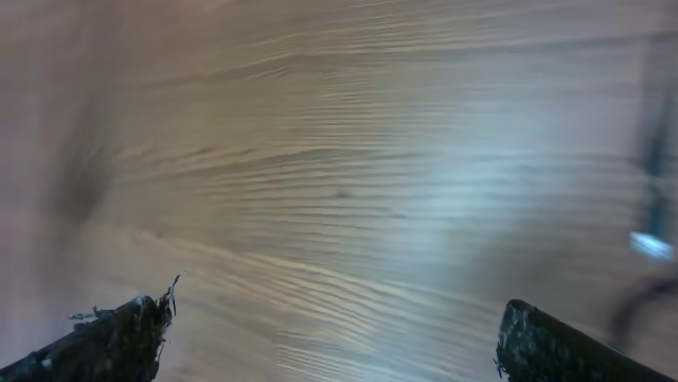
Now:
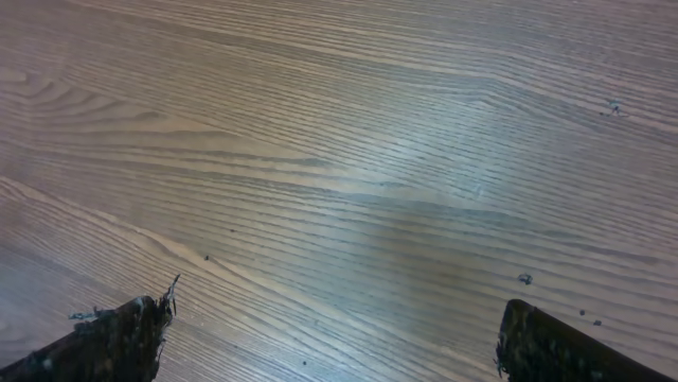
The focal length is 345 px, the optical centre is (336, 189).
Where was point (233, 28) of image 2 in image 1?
[153, 78]
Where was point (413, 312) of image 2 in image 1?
[277, 242]
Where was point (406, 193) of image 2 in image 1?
[259, 155]
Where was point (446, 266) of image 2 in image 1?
[291, 201]
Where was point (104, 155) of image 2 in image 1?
[101, 185]
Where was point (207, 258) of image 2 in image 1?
[159, 238]
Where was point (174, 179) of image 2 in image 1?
[136, 189]
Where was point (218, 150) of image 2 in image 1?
[156, 161]
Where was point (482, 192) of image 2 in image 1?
[303, 139]
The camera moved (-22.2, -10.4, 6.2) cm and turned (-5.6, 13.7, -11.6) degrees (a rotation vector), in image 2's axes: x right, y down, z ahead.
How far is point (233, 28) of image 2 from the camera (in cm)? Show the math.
Same point in image 1: (153, 78)
Lens distortion: small
Without the rotation = (153, 78) rotated by (5.6, -13.7, 11.6) degrees = (55, -37)
Shift in x = 55 - 233 = -178 px
Pixels from centre = 55 - 336 = -281 px
Depth = (focal length * move right - pixels from centre * move ahead) / shift = (345 * (-22.2) - (-281) * 6.2) / (-178) = (-7659 - (-1742.2)) / (-178) = -5916.8 / (-178) = 33.2 cm
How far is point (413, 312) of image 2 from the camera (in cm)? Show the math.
Same point in image 1: (277, 242)
Lens distortion: small
Without the rotation = (277, 242) rotated by (5.6, -13.7, 11.6) degrees = (181, 188)
Shift in x = 181 - 413 = -232 px
Pixels from centre = 181 - 336 = -155 px
Depth = (focal length * move right - pixels from centre * move ahead) / shift = (345 * (-22.2) - (-155) * 6.2) / (-232) = (-7659 - (-961)) / (-232) = -6698 / (-232) = 28.9 cm
